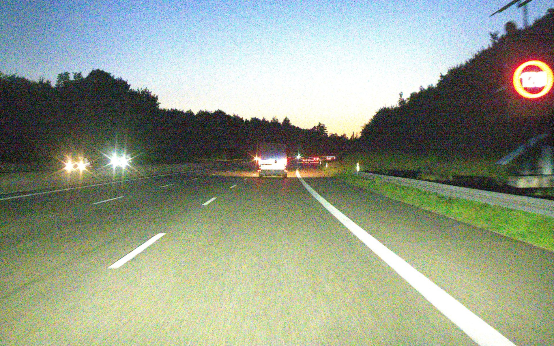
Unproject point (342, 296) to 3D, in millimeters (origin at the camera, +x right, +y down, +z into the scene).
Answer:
(738, 1386, 10857)

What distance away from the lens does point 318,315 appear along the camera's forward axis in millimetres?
9582

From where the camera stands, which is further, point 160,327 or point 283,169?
point 283,169

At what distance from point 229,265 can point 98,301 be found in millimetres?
3776

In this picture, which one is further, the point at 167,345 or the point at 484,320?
the point at 484,320

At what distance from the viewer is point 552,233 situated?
699 inches

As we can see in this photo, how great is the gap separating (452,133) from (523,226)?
50.8 metres

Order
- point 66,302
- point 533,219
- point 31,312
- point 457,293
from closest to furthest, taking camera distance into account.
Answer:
1. point 31,312
2. point 66,302
3. point 457,293
4. point 533,219

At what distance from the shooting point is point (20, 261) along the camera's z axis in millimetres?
14017

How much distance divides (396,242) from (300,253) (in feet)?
9.23

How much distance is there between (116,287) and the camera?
11425 millimetres

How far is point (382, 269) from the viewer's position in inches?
538

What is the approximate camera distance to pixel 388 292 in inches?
448

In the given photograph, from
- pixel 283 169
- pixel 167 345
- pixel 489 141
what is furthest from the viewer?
pixel 283 169

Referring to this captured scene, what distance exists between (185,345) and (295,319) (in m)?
1.61

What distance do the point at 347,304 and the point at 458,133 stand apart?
5935 cm

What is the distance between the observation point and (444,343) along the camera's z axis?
26.9 feet

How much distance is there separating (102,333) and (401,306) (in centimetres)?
331

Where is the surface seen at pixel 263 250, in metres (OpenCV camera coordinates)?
(-0.18, 1.31, 16.17)

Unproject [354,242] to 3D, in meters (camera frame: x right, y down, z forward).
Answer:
(1.42, 1.30, 17.79)

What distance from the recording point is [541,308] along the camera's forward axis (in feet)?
33.4

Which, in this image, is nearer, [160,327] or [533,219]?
[160,327]

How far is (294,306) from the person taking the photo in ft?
33.2
